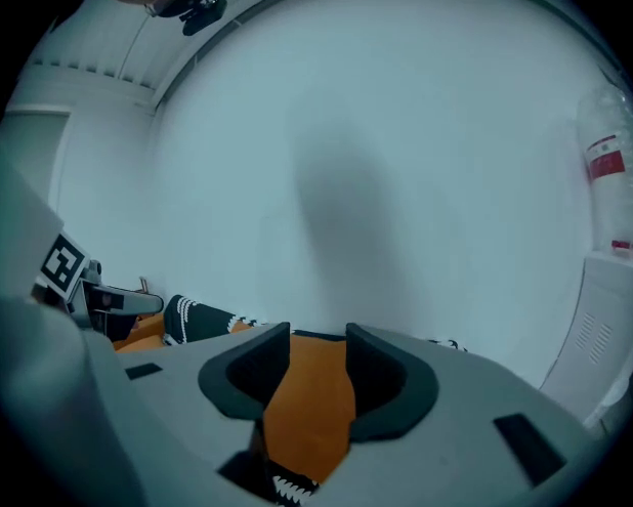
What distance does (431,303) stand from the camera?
0.321 meters

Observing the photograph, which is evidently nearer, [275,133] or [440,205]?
[440,205]

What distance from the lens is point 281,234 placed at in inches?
18.10

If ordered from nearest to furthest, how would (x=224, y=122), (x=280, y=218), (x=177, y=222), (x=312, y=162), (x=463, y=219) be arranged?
1. (x=463, y=219)
2. (x=312, y=162)
3. (x=280, y=218)
4. (x=224, y=122)
5. (x=177, y=222)

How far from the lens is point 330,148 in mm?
367

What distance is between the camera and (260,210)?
481 mm

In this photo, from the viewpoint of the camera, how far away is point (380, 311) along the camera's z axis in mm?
373

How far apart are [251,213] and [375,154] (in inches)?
16.40

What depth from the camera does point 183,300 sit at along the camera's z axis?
0.781 metres

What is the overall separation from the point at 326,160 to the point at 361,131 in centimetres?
11.9

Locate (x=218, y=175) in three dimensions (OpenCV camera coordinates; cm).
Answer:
(-41.2, -32.6, 55.3)

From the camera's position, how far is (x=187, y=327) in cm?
70.0

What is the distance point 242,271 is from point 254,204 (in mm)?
252

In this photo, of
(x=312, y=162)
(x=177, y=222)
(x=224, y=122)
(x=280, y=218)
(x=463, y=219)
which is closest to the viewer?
(x=463, y=219)

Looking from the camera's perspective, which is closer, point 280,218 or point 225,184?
point 280,218

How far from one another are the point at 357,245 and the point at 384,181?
16.7 cm

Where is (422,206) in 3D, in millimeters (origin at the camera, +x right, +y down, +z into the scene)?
(241, -108, 305)

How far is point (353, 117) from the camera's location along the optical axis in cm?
32.8

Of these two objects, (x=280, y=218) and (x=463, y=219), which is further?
(x=280, y=218)

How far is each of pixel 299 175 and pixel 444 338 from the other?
0.599 metres

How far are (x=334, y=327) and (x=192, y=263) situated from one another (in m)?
0.802

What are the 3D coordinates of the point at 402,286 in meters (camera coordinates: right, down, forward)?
(0.208, 0.080, 0.346)

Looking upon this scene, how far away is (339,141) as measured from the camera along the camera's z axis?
35.5cm
